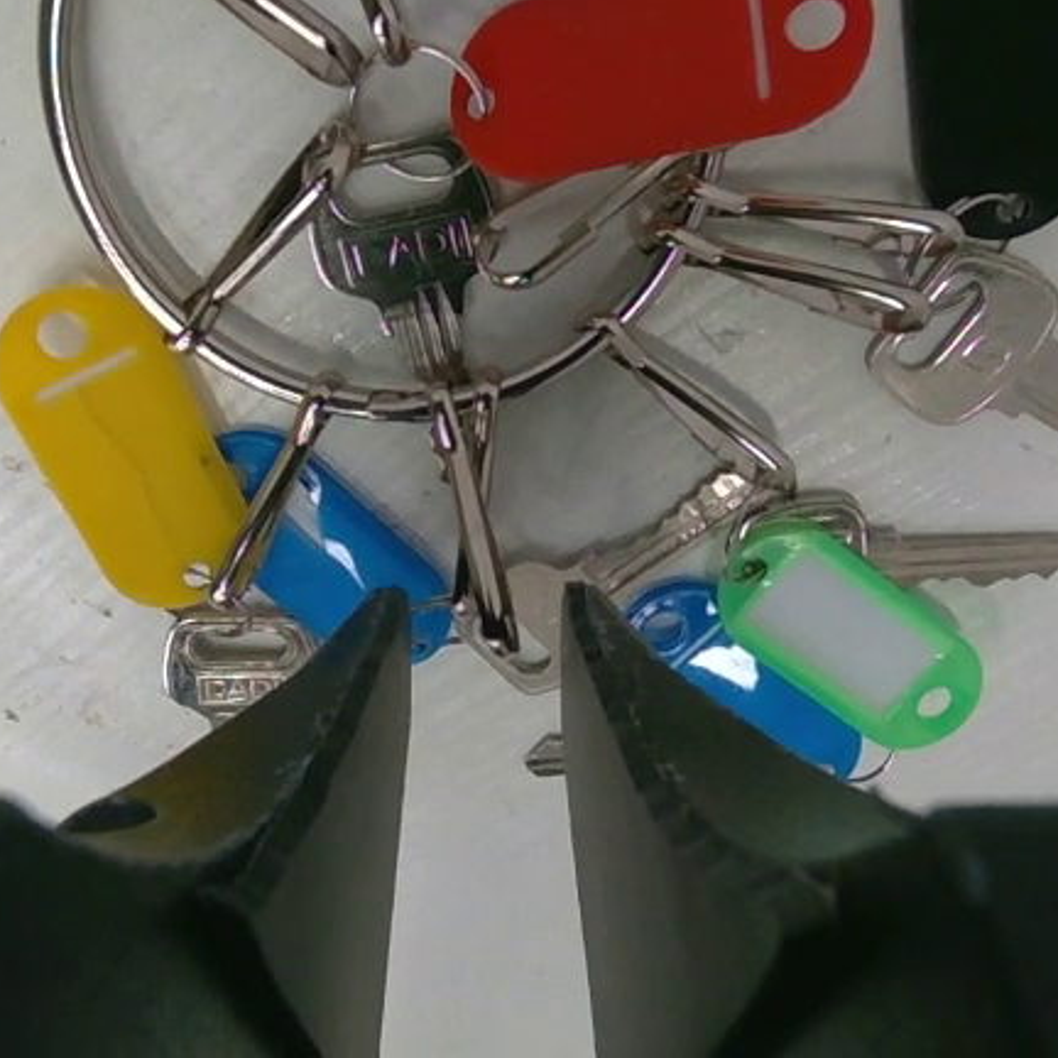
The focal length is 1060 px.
To reach the yellow tag located at x=89, y=378 in this image, which way should the green tag located at x=860, y=642 go vertically? Answer: Up.
relative to the yellow tag located at x=89, y=378, is the green tag located at x=860, y=642 left or right in the picture? Answer: Right.
To put the green tag located at x=860, y=642 where the blue key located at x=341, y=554 is, should it go right or left in the photo? Answer: Left.
